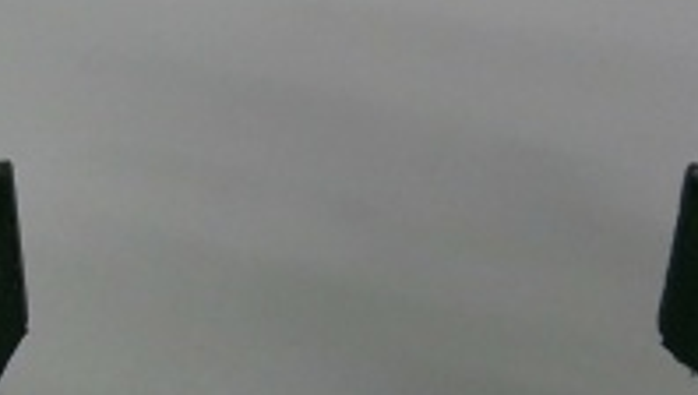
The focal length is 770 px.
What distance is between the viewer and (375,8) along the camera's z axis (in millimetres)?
177

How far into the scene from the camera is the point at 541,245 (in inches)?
5.90

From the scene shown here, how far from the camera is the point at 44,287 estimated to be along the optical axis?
13.7cm

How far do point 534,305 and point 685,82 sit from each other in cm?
6.6

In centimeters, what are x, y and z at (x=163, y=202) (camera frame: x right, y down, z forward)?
(-3.6, 0.1, 14.8)

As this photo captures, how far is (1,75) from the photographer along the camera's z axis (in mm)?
159

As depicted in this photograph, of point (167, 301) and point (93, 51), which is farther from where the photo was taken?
point (93, 51)

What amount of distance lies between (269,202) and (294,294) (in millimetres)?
20

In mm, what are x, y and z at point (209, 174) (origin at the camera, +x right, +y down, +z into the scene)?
(-28, -5, 151)

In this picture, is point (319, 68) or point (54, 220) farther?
point (319, 68)

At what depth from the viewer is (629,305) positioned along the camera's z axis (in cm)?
14.5

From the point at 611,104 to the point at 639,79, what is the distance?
10 mm

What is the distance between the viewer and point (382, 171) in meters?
0.15

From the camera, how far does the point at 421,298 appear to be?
142 millimetres

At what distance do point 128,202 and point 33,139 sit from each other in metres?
0.03

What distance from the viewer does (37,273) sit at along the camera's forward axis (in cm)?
13.8

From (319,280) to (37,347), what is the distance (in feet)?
0.17

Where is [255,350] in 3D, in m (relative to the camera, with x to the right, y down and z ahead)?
(-0.017, 0.027, 0.135)

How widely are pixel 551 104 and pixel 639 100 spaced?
0.063ft

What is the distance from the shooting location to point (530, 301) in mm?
144
